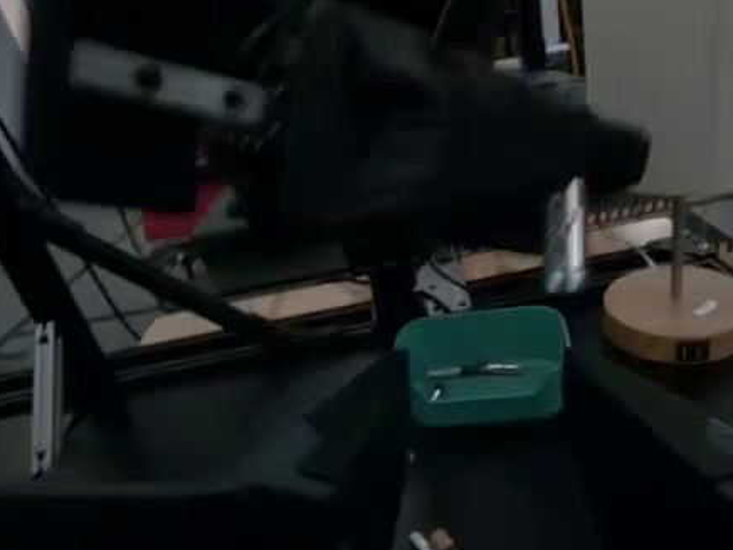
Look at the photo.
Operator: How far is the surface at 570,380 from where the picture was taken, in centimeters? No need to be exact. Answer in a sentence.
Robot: The estimated depth of the surface at 570,380 from the camera is 10 centimeters.
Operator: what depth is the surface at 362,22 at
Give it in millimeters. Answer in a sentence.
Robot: The surface at 362,22 appears at a camera distance of 137 millimeters.
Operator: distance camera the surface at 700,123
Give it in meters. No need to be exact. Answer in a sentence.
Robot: The distance between the lens and the surface at 700,123 is 0.37 meters.
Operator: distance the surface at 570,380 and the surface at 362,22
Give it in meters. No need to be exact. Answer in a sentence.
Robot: The straight-line distance between the surface at 570,380 and the surface at 362,22 is 0.10 meters.
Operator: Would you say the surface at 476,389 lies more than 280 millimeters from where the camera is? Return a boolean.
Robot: True
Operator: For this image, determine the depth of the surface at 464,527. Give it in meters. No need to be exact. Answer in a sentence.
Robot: From the lens, the surface at 464,527 is about 0.38 meters away.
